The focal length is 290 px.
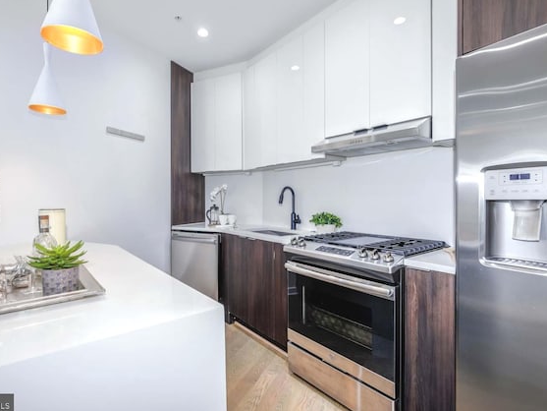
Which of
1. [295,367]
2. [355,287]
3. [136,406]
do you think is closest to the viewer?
[136,406]

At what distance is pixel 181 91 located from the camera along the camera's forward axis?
323 centimetres

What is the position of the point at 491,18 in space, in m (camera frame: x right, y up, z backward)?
(0.90, 0.77, -1.25)

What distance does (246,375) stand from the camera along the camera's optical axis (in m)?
2.02

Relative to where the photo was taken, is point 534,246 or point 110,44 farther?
point 110,44

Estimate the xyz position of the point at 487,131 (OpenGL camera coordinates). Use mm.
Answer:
(852, 296, -1209)

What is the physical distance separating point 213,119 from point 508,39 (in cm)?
252

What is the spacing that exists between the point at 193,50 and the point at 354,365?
2991mm

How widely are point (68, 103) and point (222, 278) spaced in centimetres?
197

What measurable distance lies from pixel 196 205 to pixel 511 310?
2.95 meters

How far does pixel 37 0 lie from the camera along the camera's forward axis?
6.72 ft

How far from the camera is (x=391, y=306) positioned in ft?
4.80

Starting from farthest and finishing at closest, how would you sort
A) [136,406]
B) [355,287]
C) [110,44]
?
[110,44]
[355,287]
[136,406]

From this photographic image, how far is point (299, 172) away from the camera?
2792 millimetres

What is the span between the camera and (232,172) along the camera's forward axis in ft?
10.8

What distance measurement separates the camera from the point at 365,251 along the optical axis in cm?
159

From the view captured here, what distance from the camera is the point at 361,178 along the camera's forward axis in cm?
231

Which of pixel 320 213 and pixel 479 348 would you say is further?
pixel 320 213

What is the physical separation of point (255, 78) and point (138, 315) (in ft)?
8.22

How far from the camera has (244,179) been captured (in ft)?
10.8

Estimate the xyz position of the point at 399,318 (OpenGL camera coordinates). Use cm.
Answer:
(61, -55, -146)

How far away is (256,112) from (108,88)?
134 centimetres

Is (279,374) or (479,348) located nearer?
(479,348)
